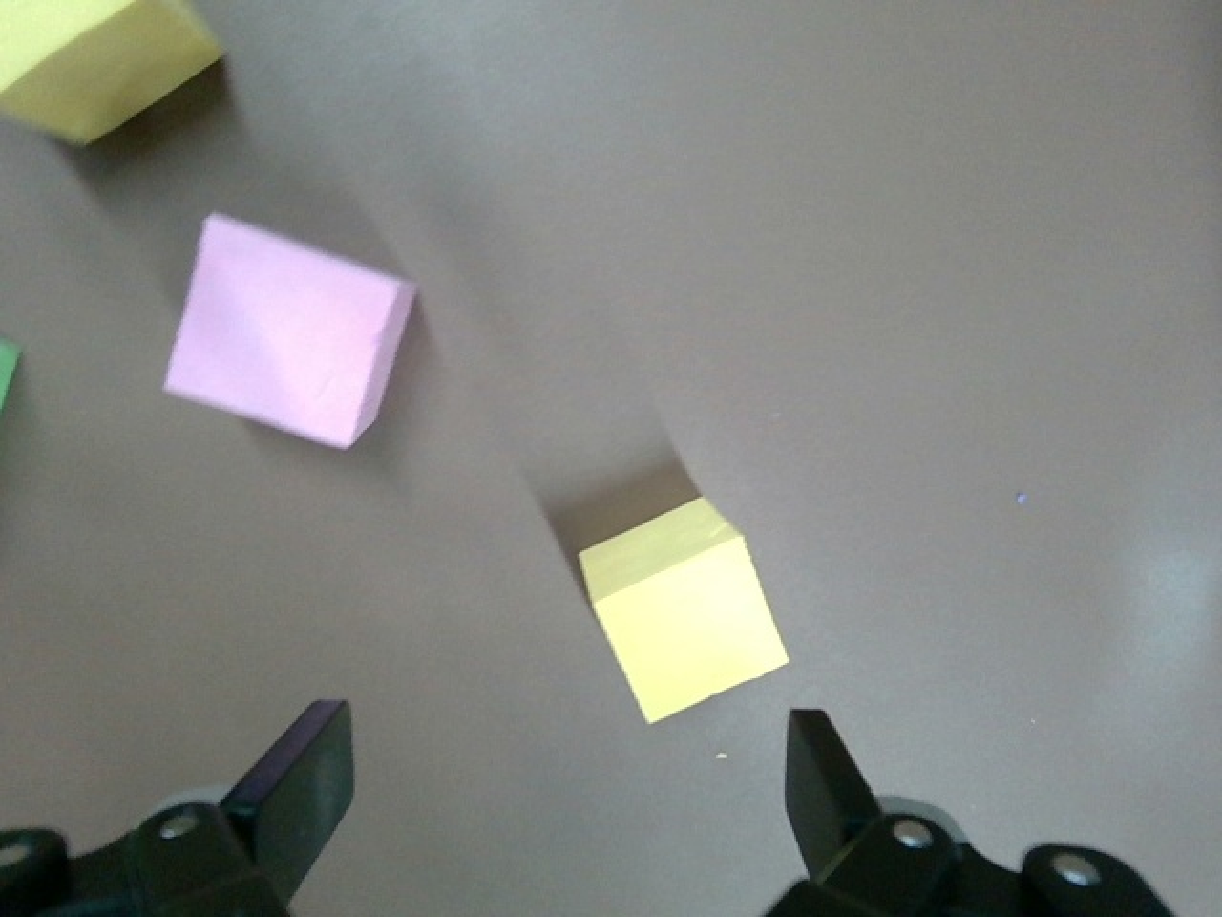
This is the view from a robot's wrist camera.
1. Which way in the image would the yellow block at 673,583 need to slide to cover the purple block at 291,329, right or left?
left
2. If I pad the canvas so the purple block at 291,329 ends up centred, which side needs the extra padding, left or right?
left
